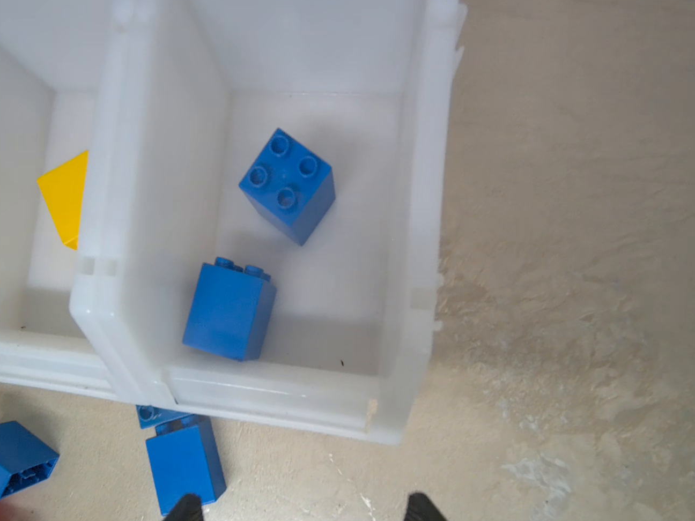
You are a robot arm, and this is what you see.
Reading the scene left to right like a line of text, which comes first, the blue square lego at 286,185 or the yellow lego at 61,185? the yellow lego
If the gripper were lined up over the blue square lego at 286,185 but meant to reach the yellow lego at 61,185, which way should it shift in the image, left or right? left
